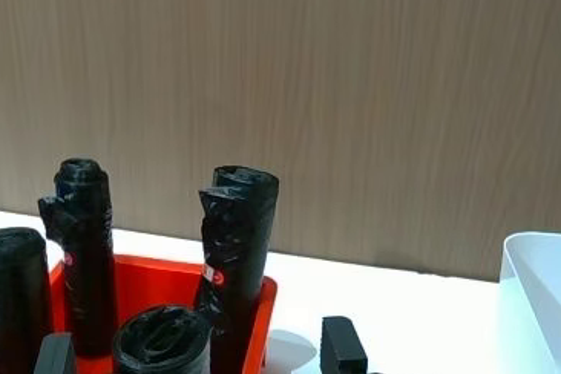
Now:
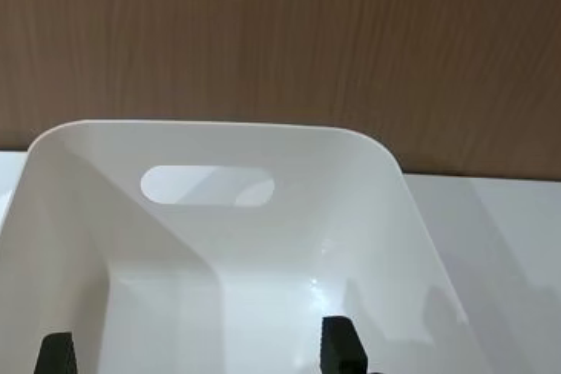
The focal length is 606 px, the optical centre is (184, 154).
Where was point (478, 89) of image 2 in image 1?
out of view
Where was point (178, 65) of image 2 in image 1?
[554, 205]
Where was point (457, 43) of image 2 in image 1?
out of view
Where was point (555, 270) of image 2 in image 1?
out of view
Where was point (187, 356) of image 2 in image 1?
out of view
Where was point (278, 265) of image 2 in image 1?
out of view
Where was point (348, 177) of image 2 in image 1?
out of view
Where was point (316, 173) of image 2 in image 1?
out of view
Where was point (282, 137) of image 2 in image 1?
out of view
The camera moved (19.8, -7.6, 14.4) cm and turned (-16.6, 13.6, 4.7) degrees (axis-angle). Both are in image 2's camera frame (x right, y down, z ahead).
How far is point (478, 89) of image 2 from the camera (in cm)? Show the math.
Match in image 1: out of view, so can't triangulate
Estimated depth: about 43.8 cm
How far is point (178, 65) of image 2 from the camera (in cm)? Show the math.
Match in image 1: (554, 205)
Lens distortion: small
Corrected for the turn = (554, 205) rotated by (16.6, -13.6, -4.7) degrees = (380, 8)
Parallax in x = 380 - 178 = 202 px
Pixels from centre = 380 - 184 = 196 px
Depth = (focal length * move right - pixels from centre * move ahead) / parallax = (606 * 19.8 - 196 * 14.4) / 202 = (11998.8 - 2822.4) / 202 = 9176.4 / 202 = 45.4 cm
